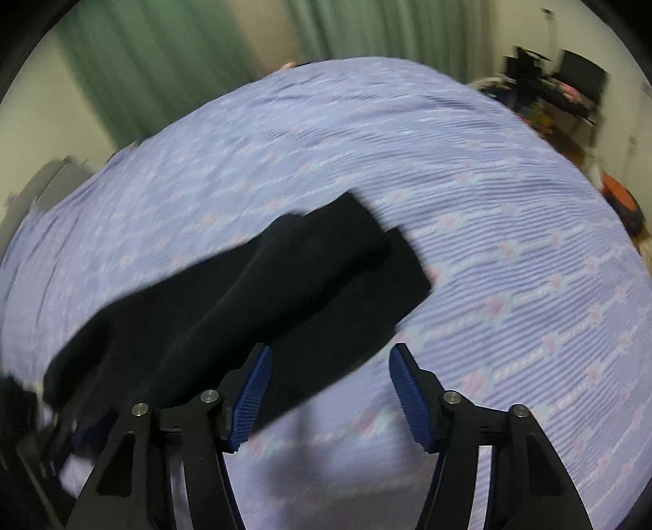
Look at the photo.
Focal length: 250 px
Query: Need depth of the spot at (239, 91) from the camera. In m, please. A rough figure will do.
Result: Somewhere near 0.72 m.
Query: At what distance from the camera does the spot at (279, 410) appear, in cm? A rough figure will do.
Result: 17 cm.
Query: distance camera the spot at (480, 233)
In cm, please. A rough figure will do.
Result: Approximately 21 cm.
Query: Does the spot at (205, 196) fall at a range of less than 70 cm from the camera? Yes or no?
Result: yes
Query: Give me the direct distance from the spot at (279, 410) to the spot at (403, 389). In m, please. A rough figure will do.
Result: Close to 0.11 m.
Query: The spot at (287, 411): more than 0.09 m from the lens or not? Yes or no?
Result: yes
